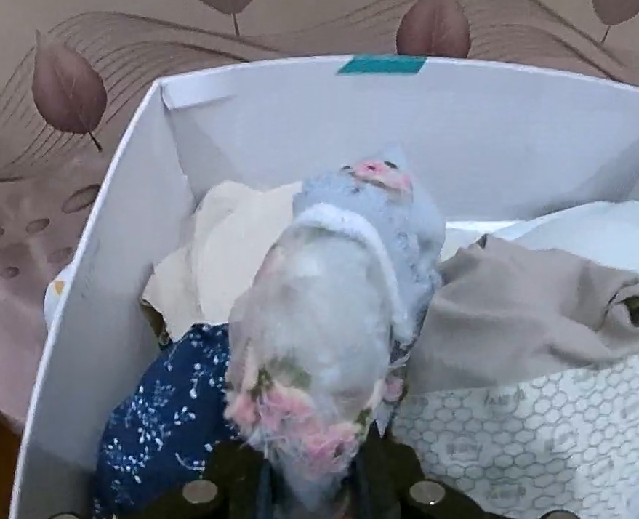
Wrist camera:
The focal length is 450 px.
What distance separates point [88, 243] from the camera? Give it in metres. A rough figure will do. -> Roughly 0.13m from the viewpoint.
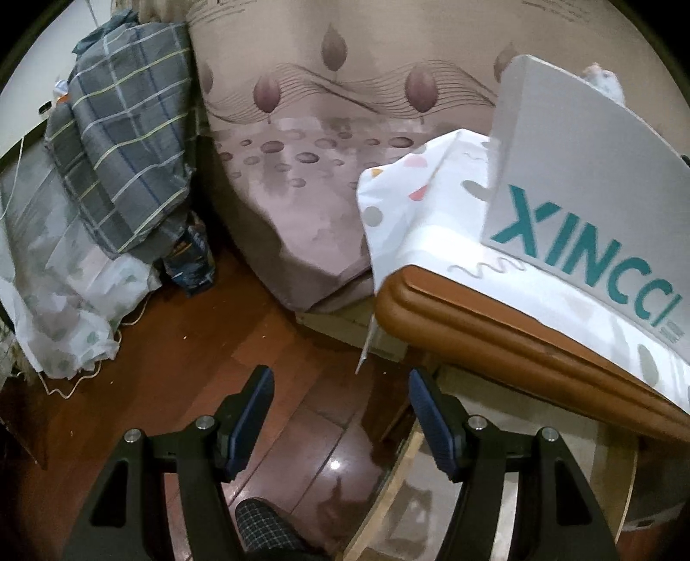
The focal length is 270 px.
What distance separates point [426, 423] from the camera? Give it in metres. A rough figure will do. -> Roughly 0.09m from the viewpoint.
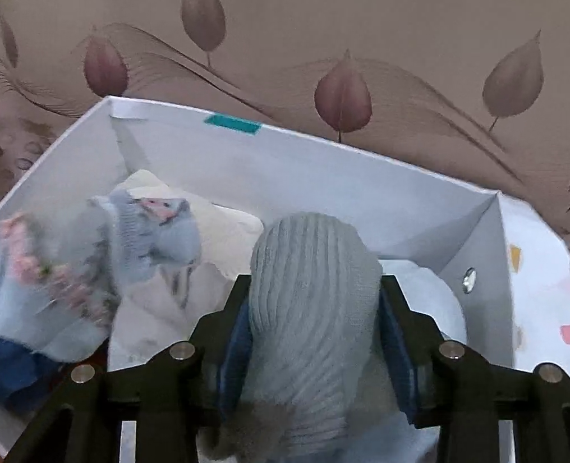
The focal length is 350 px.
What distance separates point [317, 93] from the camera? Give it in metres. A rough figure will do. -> Roughly 0.32m from the viewpoint.
